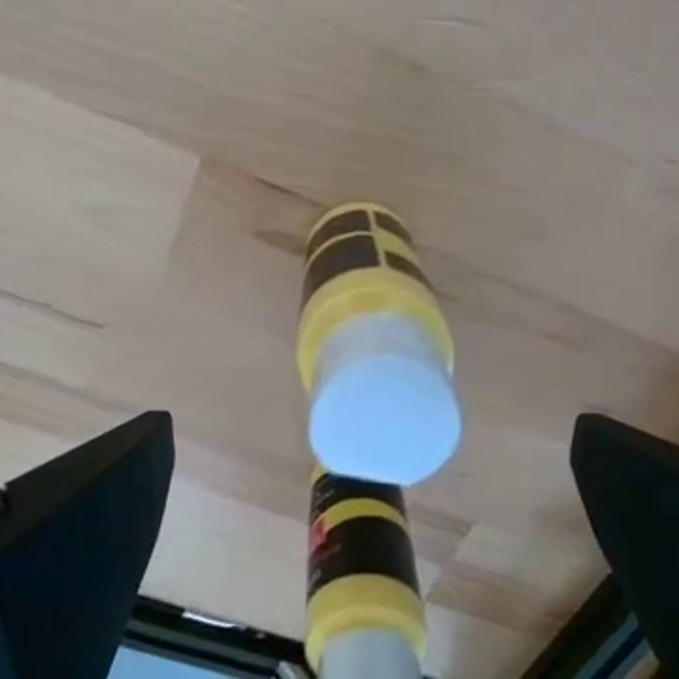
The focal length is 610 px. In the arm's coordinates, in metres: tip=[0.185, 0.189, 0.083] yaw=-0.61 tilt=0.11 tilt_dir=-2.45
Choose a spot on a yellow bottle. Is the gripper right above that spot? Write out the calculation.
Yellow bottle: pixel (378, 349)
Going straight down, the gripper lands at: (380, 438)
Offset right in the picture ≈ -0.001 m
Offset up in the picture ≈ 0.015 m
Picture right, in the arm's axes = (cos(yaw), sin(yaw)) = (cos(-0.61), sin(-0.61)) = (0.820, -0.573)
Picture up, in the arm's axes = (-sin(yaw), cos(yaw)) = (0.573, 0.820)
Move = offset right × picture right + offset up × picture up = -0.001 × (0.820, -0.573) + 0.015 × (0.573, 0.820) = (0.008, 0.013) m
Target = tip + move = (0.185, 0.189) + (0.008, 0.013) = (0.193, 0.202) m
Distance to move = √(0.008² + 0.013²) = 0.015 m
Lined up (within 0.02 m)? 0.015 < 0.02, so yes
